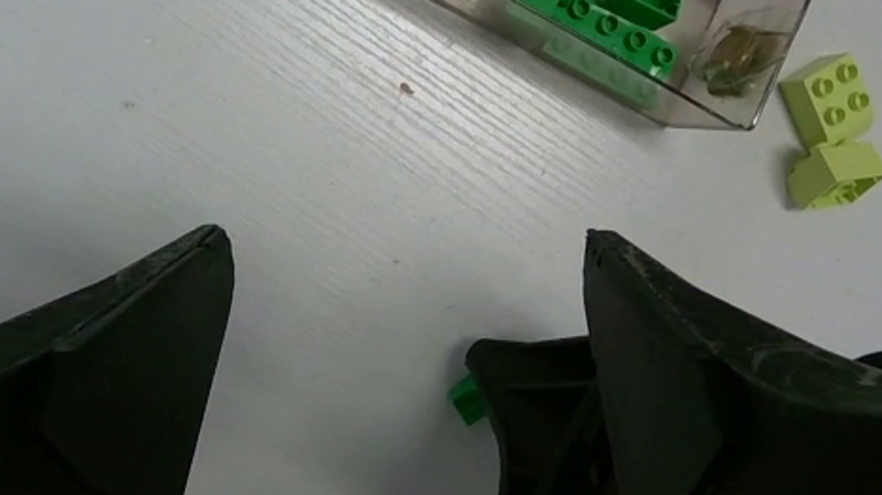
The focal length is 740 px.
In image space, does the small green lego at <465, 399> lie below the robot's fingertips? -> Yes.
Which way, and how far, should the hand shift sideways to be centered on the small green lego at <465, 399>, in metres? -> About 0.021 metres to the right, I think.
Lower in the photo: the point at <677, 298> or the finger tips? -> The point at <677, 298> is lower in the photo.
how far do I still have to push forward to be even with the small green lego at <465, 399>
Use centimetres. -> That'd be 5.1 centimetres.
